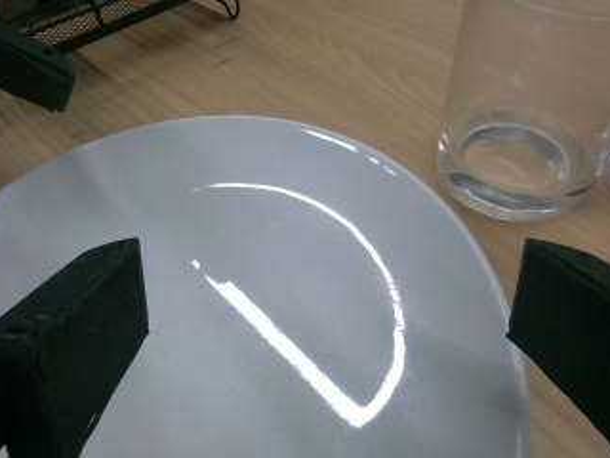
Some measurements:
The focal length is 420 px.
The photo places the plate at (271, 315) at a depth of fourteen centimetres.
The distance between the camera and the point at (81, 327) comes out to six centimetres.
Comparing the point at (488, 359) with the point at (262, 249), the object at greater depth is the point at (262, 249).
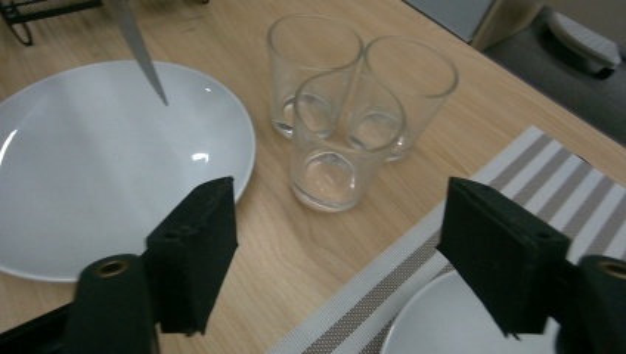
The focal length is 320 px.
The photo places the white plate at (89, 170) at a depth of twenty-four centimetres.
The distance between the camera and the point at (179, 273) comes out to seven centimetres.
Comparing the point at (418, 236) with the point at (58, 43), the object at greater depth is the point at (58, 43).
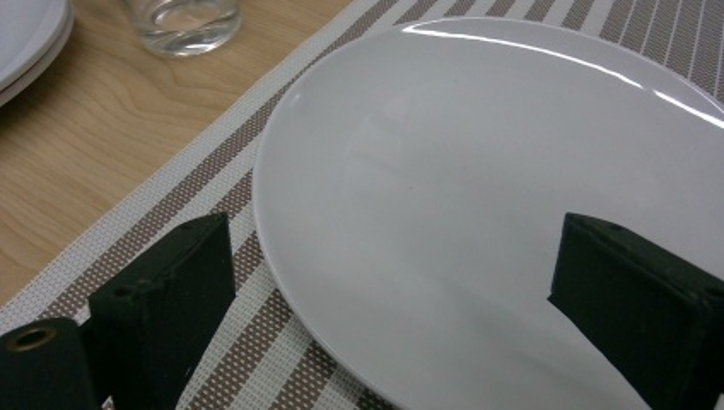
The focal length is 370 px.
The photo places the point at (369, 378) at a depth of ten centimetres.
The distance between the camera and the white plate at (477, 222) comes out to fifteen centimetres.
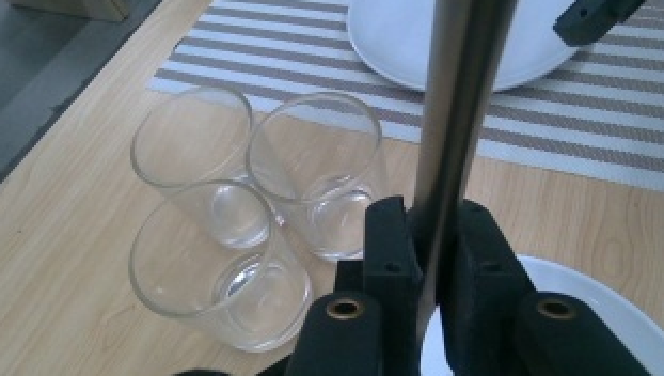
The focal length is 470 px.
The photo places the metal table knife at (466, 82) at a depth of six centimetres.
The distance between the camera and the point at (33, 135) comes out to one hundred forty-two centimetres.
